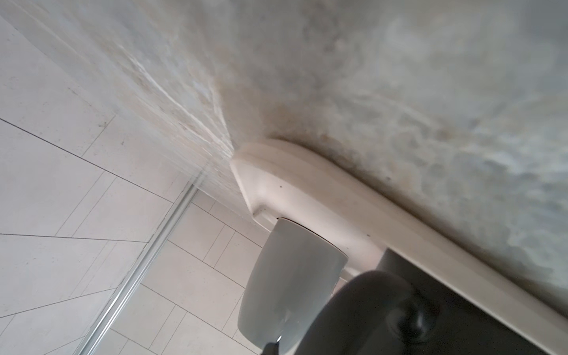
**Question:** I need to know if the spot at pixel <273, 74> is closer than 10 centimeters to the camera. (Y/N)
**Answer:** Y

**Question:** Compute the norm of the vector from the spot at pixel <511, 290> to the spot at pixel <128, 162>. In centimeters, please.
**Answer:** About 56.1 centimeters

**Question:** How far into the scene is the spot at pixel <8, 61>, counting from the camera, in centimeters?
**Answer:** About 27.8 centimeters

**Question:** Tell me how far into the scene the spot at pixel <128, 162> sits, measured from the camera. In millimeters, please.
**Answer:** About 509 millimeters

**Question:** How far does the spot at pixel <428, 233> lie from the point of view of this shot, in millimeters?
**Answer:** About 81 millimeters

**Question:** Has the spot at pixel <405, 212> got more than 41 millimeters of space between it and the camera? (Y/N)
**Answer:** Y

